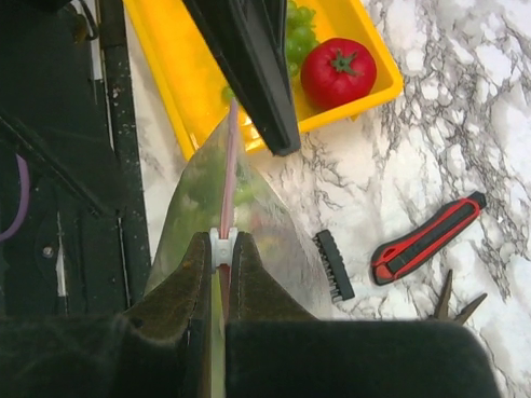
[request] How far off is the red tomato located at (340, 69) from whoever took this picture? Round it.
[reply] About 0.45 meters.
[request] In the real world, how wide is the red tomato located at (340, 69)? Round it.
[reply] Best guess: 0.08 meters.
